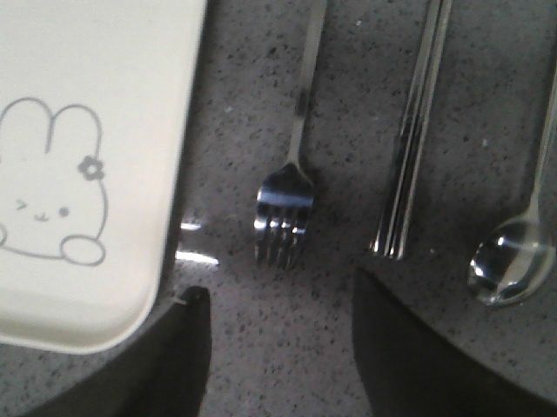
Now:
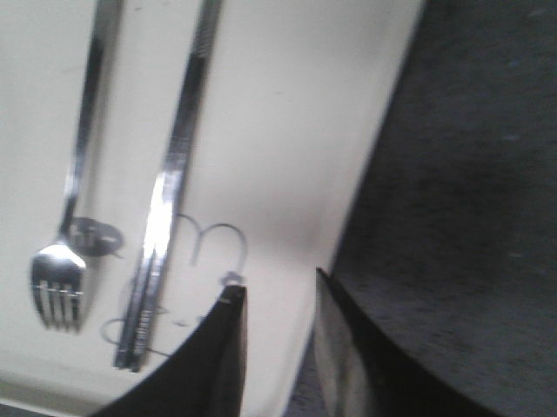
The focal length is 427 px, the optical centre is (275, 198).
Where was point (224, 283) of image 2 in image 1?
[83, 170]
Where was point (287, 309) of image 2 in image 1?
[152, 192]
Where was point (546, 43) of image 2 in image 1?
out of view
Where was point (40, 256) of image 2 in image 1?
out of view
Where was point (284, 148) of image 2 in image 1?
[130, 21]
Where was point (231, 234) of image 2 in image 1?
[85, 115]
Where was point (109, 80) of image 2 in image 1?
out of view
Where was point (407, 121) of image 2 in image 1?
out of view
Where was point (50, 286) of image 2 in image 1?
out of view
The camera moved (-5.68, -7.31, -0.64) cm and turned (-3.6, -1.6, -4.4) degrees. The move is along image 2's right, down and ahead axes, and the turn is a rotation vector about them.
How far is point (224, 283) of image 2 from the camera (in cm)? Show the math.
In image 1: (83, 170)
Lens distortion: small
Without the rotation = (83, 170) rotated by (3.6, 1.6, 4.4) degrees = (100, 129)
Disparity in y = 129 - 283 = -154 px
Pixels from centre = 129 - 198 = -69 px
Depth = (focal length * move down - pixels from centre * move ahead) / disparity = (427 * (-7.31) - (-69) * (-0.64)) / (-154) = (-3121.37 - 44.16) / (-154) = -3165.53 / (-154) = 20.6 cm
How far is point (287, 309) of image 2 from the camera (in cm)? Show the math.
In image 1: (152, 192)
Lens distortion: small
Without the rotation = (152, 192) rotated by (3.6, 1.6, 4.4) degrees = (166, 156)
Disparity in y = 156 - 309 = -153 px
Pixels from centre = 156 - 198 = -42 px
Depth = (focal length * move down - pixels from centre * move ahead) / disparity = (427 * (-7.31) - (-42) * (-0.64)) / (-153) = (-3121.37 - 26.88) / (-153) = -3148.25 / (-153) = 20.6 cm
